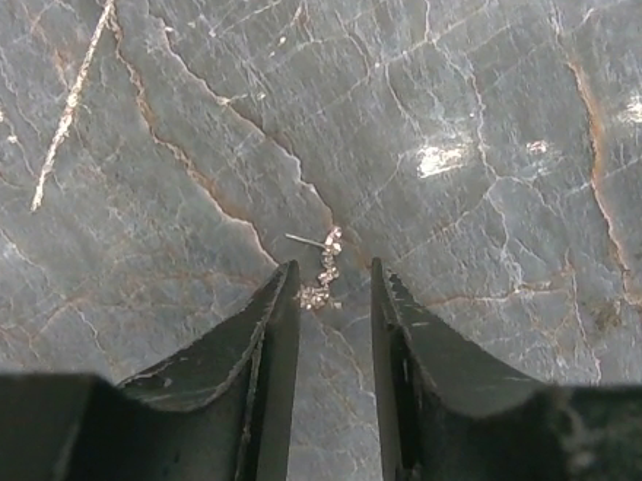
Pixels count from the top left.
### Let me know the depth of point column 455, row 471. No need to be exact.
5 cm

### Work out whether point column 280, row 456 or point column 372, row 95 is the more distant one.
point column 372, row 95

### Guess how far point column 638, row 159 is from the lens. No need to be exact.
15 cm

### What distance is the table at column 521, row 72 from the camera at? No need to be exact.
14 cm

### Quick one: depth of point column 213, row 85? No need to be exact.
15 cm

### Between point column 280, row 456 and the table at column 521, row 72, what's the distance? No need to be exact.
11 cm

### From this vantage point, how far off is point column 280, row 108? No need to be exact.
15 cm

### Camera-to-point column 426, row 467 range? No need to be exact.
6 cm

